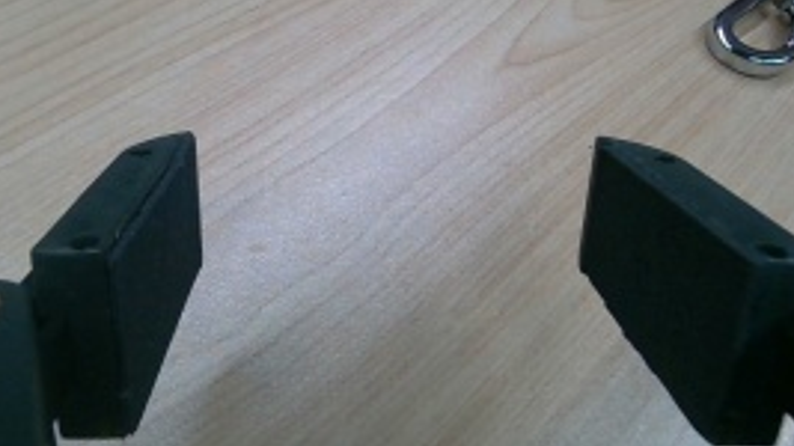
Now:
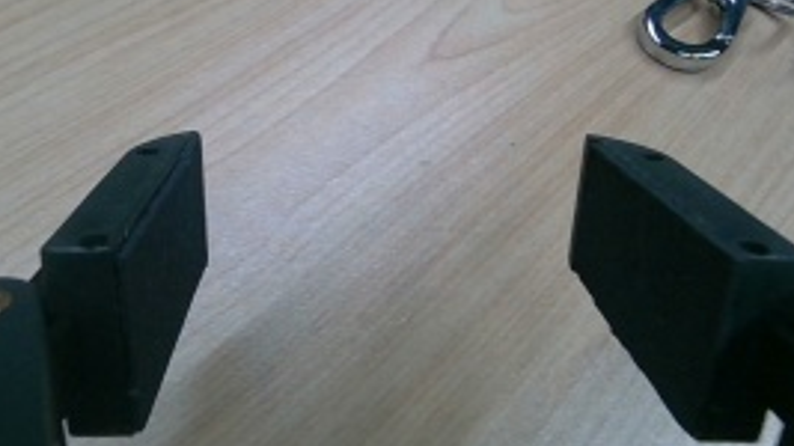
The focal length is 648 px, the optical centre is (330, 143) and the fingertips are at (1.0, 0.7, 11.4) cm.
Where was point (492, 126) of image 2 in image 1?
[569, 129]
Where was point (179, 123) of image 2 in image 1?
[272, 123]
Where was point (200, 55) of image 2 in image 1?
[286, 60]
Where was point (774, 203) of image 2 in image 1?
out of view
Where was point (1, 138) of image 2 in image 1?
[105, 137]
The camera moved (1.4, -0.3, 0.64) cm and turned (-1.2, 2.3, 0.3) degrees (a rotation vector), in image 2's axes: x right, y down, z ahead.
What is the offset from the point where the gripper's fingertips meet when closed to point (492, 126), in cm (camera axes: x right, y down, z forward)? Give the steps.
Same point in image 1: (569, 129)
Lens distortion: small
Corrected for the turn = (569, 129) rotated by (1.2, -2.3, -0.3) degrees = (540, 115)
Disparity in x = 540 - 492 = 48 px
Pixels from centre = 540 - 330 = 210 px
Depth = (focal length · move right - pixels from centre · move ahead) / disparity = (648 · 1.4 - 210 · 0.64) / 48 = (907.2 - 134.4) / 48 = 772.8 / 48 = 16.1 cm
Right of the camera = (x - centre x) · depth / focal length = (492 - 330) · 16.1 / 648 = 4.0 cm
Down from the camera = (y - centre y) · depth / focal length = (126 - 143) · 16.1 / 648 = -0.4 cm
Offset = (right, down, depth) - fingertips = (4.0, -0.4, 16.1) - (1.0, 0.7, 11.4) = (3.0, -1.1, 4.7) cm
Would closing now pinch that exact spot? no
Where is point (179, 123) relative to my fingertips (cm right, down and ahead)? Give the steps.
Same point in image 1: (272, 123)
Lens distortion: small
Corrected for the turn = (272, 123) rotated by (1.2, -2.3, -0.3) degrees = (245, 110)
Disparity in x = 245 - 179 = 66 px
Pixels from centre = 245 - 330 = -85 px
Depth = (focal length · move right - pixels from centre · move ahead) / disparity = (648 · 1.4 - (-85) · 0.64) / 66 = (907.2 - (-54.4)) / 66 = 961.6 / 66 = 14.6 cm
Right of the camera = (x - centre x) · depth / focal length = (179 - 330) · 14.6 / 648 = -3.4 cm
Down from the camera = (y - centre y) · depth / focal length = (123 - 143) · 14.6 / 648 = -0.5 cm
Offset = (right, down, depth) - fingertips = (-3.4, -0.5, 14.6) - (1.0, 0.7, 11.4) = (-4.4, -1.2, 3.2) cm
Would closing now pinch that exact spot? no
